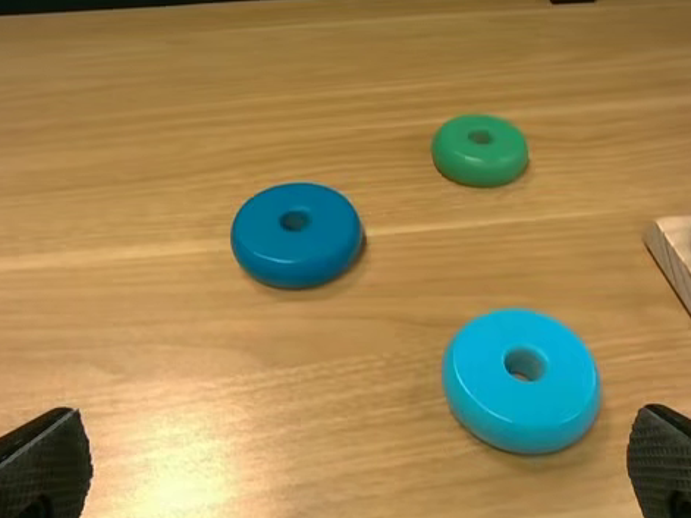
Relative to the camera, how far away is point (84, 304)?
0.924ft

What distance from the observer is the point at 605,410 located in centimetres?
23.4

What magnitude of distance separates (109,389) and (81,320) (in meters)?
0.05

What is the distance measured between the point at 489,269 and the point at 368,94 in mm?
191

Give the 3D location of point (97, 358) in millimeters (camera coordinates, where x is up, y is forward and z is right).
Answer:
(-45, 258, -111)

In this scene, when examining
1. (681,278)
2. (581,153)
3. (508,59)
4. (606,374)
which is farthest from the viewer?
(508,59)

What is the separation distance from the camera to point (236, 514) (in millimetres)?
208

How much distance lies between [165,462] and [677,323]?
23.3 cm

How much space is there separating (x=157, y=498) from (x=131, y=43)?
1.358ft

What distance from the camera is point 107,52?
48.5cm

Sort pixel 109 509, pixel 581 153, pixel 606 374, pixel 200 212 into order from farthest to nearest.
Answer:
pixel 581 153 > pixel 200 212 > pixel 606 374 > pixel 109 509

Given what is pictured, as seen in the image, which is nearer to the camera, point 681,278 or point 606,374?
point 606,374

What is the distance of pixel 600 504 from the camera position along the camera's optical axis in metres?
0.21

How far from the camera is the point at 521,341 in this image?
0.24 metres

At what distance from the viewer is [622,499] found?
208mm

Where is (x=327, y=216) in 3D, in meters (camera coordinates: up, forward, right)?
(0.022, 0.296, -0.009)

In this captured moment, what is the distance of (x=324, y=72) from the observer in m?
0.45

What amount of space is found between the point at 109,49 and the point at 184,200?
0.773 ft

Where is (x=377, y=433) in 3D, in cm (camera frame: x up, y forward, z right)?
(-6.9, 23.0, 1.3)

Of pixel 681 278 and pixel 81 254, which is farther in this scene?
pixel 81 254

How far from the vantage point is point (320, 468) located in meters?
0.22

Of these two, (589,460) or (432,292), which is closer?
(589,460)

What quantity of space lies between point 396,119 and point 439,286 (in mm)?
158
